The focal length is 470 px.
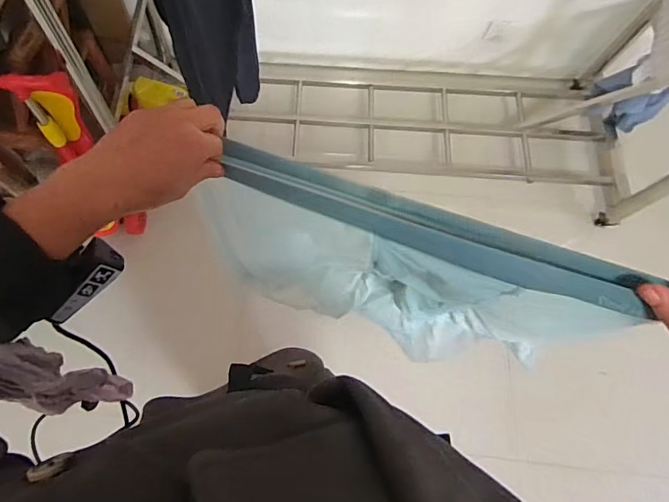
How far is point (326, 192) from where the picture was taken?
0.409 metres

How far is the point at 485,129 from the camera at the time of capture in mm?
1702

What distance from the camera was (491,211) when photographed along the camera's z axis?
1648 millimetres

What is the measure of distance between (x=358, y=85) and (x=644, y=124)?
2.895ft

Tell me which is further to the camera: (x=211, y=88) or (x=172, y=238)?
(x=172, y=238)

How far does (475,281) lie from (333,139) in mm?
1214

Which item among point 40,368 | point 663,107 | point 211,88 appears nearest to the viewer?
point 40,368

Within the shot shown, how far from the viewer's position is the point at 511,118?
5.617 feet

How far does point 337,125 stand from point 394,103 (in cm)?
27.1

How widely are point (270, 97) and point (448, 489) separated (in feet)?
4.844

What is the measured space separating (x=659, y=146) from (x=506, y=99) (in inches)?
18.13

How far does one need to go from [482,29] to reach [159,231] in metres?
1.283

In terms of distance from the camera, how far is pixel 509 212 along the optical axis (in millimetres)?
1640

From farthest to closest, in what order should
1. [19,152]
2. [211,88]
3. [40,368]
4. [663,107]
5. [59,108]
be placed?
1. [663,107]
2. [19,152]
3. [59,108]
4. [211,88]
5. [40,368]

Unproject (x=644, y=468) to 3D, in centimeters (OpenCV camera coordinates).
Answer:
(83.8, 59.4, 154.4)

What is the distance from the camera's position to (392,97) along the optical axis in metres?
1.729

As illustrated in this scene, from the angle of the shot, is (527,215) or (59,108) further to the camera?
(527,215)

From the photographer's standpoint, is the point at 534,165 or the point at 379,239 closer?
the point at 379,239

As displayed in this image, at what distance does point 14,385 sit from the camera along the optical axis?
29.2cm

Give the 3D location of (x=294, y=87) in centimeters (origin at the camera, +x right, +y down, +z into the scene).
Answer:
(-14.7, -58.3, 162.1)

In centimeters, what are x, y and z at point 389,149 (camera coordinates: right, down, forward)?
(17.1, -34.5, 160.1)

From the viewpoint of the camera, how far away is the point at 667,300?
14.96 inches

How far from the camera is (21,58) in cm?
89.3
